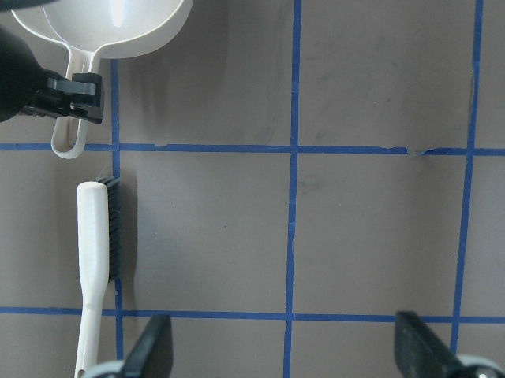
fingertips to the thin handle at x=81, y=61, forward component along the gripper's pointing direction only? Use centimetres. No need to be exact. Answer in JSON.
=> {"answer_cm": 25}
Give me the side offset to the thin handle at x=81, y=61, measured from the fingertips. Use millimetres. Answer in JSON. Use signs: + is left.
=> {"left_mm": 200}
